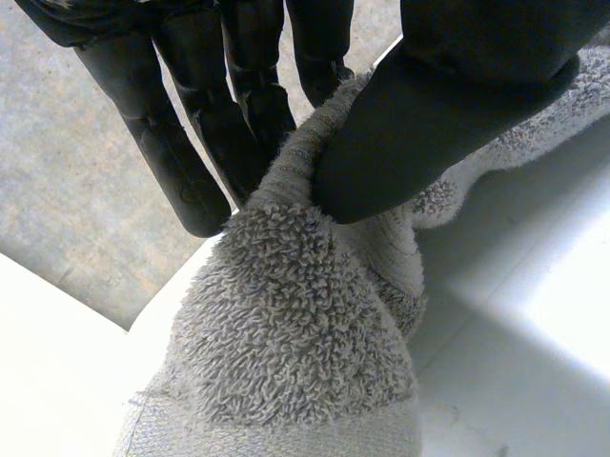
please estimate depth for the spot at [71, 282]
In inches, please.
around 24.9 inches
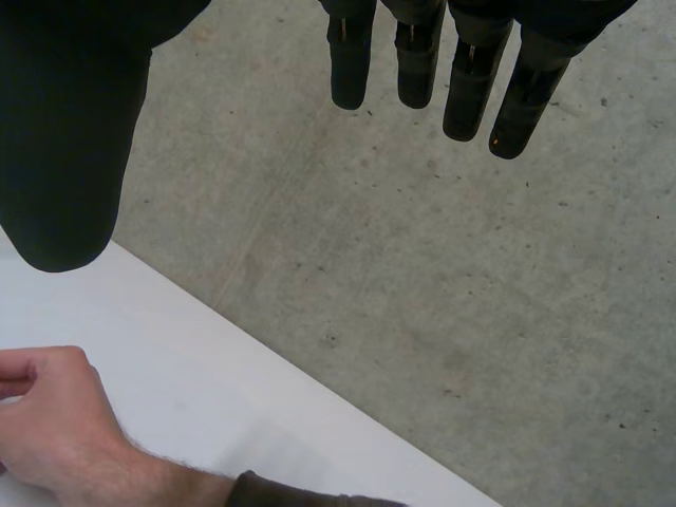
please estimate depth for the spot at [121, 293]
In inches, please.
around 25.1 inches
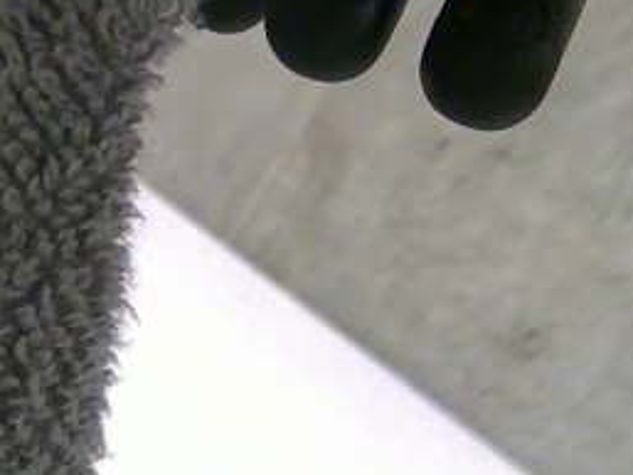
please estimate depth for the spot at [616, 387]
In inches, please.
around 25.7 inches
